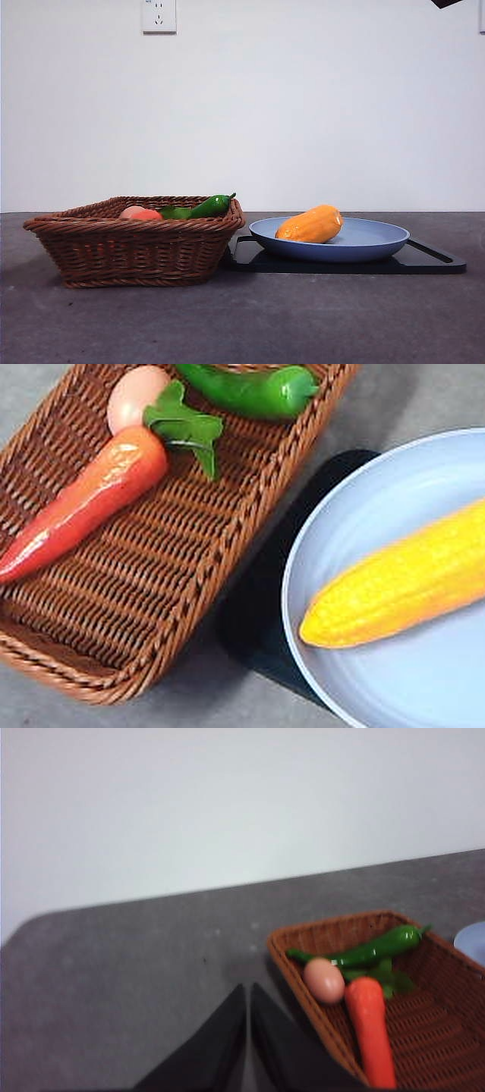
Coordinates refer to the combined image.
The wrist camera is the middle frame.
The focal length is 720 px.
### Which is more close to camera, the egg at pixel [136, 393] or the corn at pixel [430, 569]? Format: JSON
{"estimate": "corn"}

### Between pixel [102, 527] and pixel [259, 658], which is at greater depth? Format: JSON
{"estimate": "pixel [102, 527]"}

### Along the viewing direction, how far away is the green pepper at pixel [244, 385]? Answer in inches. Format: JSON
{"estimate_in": 18.7}

